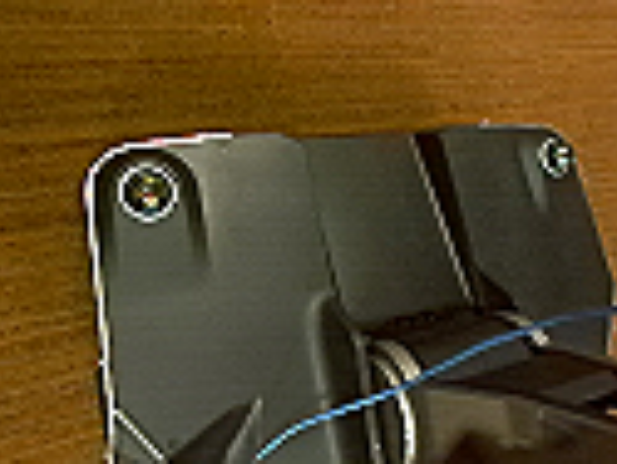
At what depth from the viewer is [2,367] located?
1.627 ft

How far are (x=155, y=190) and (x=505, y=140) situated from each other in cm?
45.4

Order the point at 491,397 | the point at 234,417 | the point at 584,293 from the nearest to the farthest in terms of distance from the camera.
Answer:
the point at 234,417 < the point at 491,397 < the point at 584,293

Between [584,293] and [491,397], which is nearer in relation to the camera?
[491,397]

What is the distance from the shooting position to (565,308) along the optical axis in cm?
56.9

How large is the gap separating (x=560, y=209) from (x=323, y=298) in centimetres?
37.3

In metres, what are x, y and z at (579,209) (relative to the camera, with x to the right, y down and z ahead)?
(0.384, -0.032, 0.619)

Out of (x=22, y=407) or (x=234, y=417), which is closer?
(x=234, y=417)

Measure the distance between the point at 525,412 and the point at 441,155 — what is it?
0.360 m

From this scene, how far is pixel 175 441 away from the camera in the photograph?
402mm

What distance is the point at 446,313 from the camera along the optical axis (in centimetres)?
52.1

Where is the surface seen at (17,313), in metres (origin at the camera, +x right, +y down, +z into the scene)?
(-0.296, 0.083, 0.468)

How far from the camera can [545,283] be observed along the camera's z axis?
56.8 centimetres

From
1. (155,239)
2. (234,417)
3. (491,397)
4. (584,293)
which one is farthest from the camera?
(584,293)

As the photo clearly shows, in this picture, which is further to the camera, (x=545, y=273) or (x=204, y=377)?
(x=545, y=273)

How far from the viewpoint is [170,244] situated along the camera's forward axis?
44.0 cm

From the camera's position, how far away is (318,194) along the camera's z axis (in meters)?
0.540

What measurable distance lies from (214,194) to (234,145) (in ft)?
0.198

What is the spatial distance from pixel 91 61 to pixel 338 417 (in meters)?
0.505

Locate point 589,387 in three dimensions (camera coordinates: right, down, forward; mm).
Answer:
(214, 119, 333)

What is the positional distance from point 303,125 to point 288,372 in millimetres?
326

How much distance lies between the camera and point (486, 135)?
592 mm

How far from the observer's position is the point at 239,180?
475 mm
